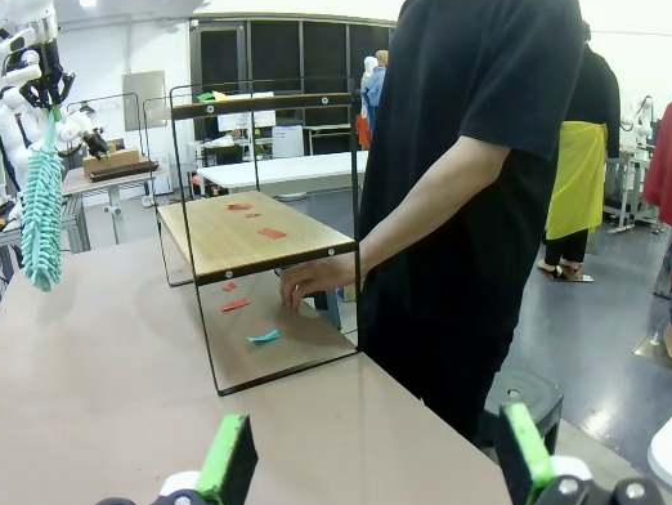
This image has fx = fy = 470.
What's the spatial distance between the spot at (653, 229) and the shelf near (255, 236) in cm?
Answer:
Around 468cm
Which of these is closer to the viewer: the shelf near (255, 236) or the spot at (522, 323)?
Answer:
The shelf near (255, 236)
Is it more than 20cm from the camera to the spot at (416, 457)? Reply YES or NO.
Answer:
YES
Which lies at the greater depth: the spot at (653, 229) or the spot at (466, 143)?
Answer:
The spot at (653, 229)
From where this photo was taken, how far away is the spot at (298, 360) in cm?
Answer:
Around 62cm
